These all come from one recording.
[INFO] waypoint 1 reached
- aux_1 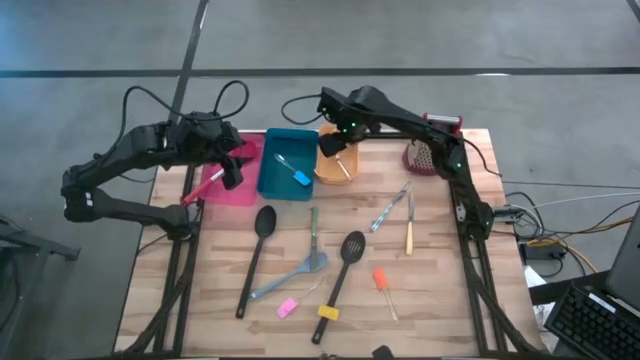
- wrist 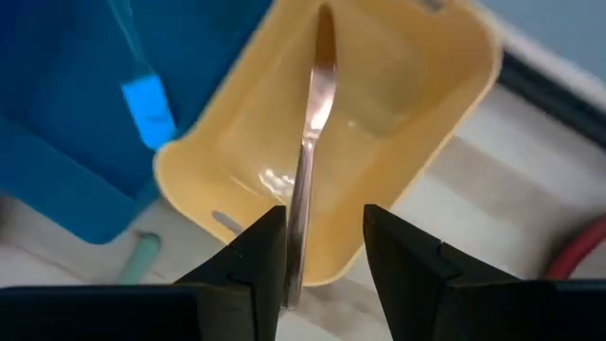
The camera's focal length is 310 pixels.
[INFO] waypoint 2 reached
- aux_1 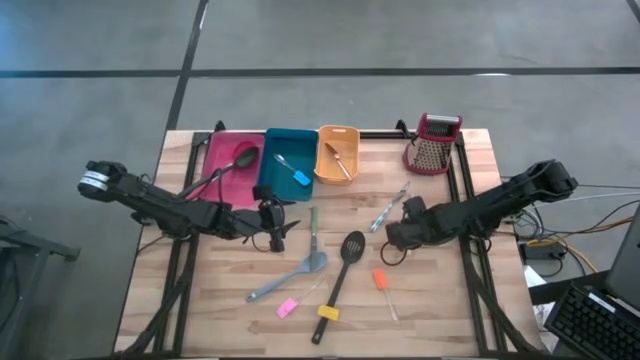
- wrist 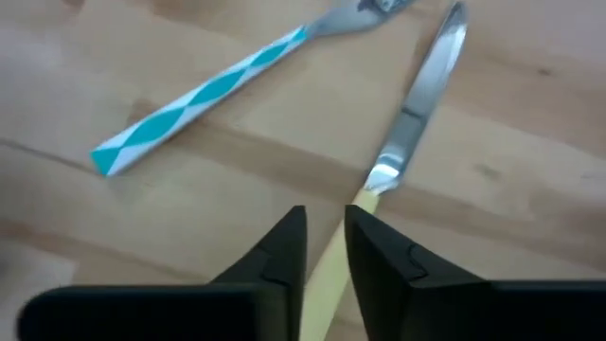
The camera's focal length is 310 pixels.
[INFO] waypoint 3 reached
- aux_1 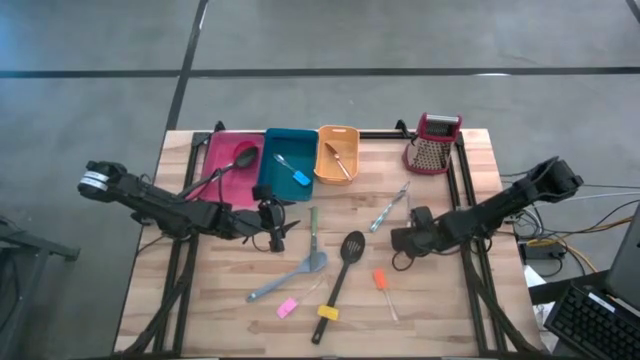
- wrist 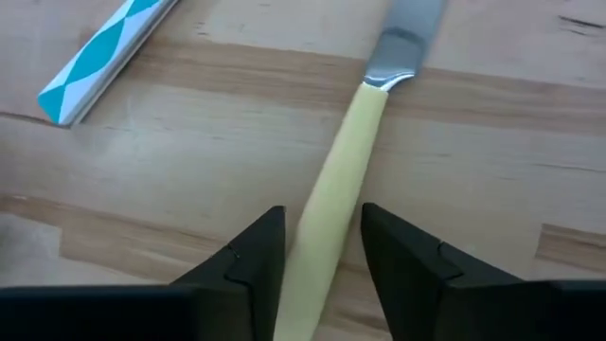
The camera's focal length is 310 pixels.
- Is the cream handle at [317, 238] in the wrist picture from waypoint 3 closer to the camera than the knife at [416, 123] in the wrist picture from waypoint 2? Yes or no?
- yes
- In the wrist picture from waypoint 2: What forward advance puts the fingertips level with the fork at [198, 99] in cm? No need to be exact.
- 5 cm
